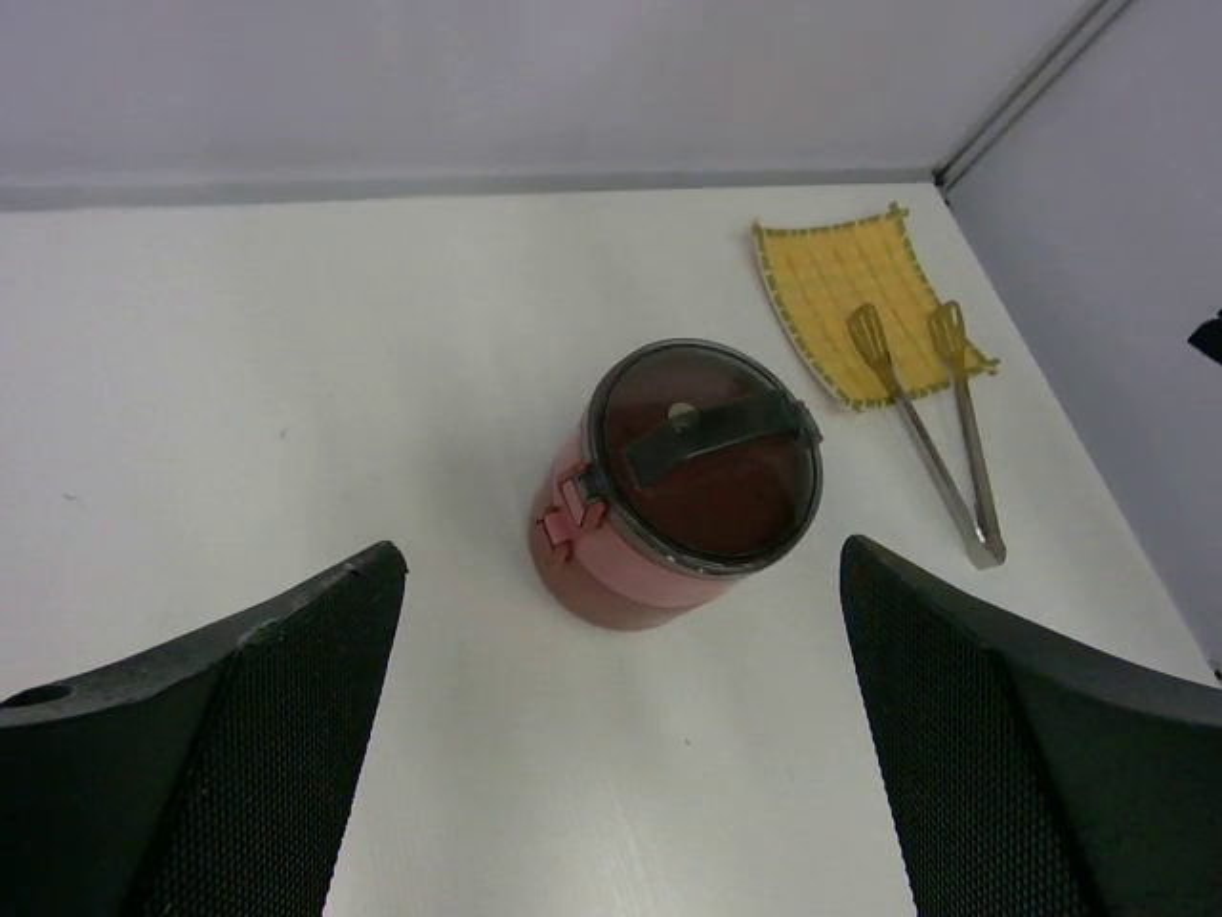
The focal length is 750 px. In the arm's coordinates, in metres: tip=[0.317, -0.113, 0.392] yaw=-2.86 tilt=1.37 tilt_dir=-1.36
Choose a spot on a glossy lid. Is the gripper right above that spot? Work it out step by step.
Glossy lid: pixel (701, 444)
Going straight down, the gripper lands at: (437, 757)
Gap right in the image ≈ 0.105 m
Gap up in the image ≈ 0.138 m
Image right, in the arm's axes = (cos(yaw), sin(yaw)) = (cos(-2.86), sin(-2.86)) = (-0.961, -0.278)
Image up, in the arm's axes = (-sin(yaw), cos(yaw)) = (0.278, -0.961)
Move = gap right * image right + gap up * image up = 0.105 * (-0.961, -0.278) + 0.138 * (0.278, -0.961) = (-0.063, -0.162) m
Target = tip + move = (0.317, -0.113) + (-0.063, -0.162) = (0.254, -0.275) m
Length of the move = sqrt((-0.063)^2 + (-0.162)^2) = 0.174 m
Lined up (within 0.02 m)? 0.174 >= 0.02, so no
